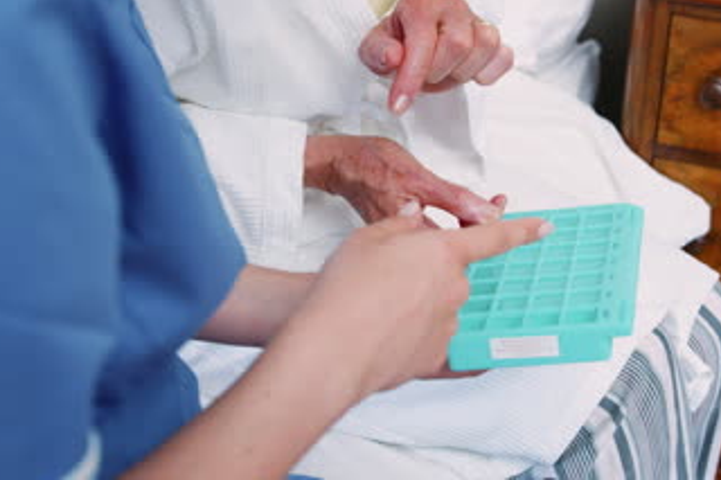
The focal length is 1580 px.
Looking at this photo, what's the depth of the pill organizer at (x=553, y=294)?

1.24 m

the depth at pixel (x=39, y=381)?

0.84 m

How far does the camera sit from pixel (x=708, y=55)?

1.76 m

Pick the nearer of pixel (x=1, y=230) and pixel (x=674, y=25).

pixel (x=1, y=230)

